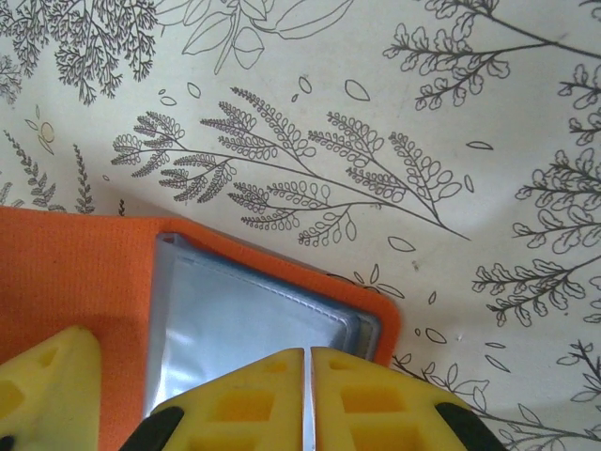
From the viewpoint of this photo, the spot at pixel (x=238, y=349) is 104 mm away.
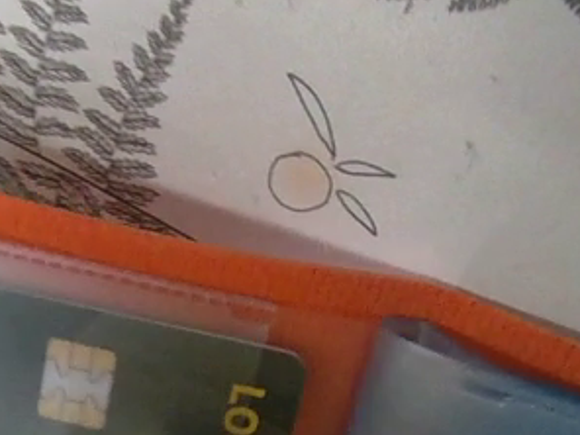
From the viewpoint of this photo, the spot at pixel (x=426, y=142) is 95 mm away.
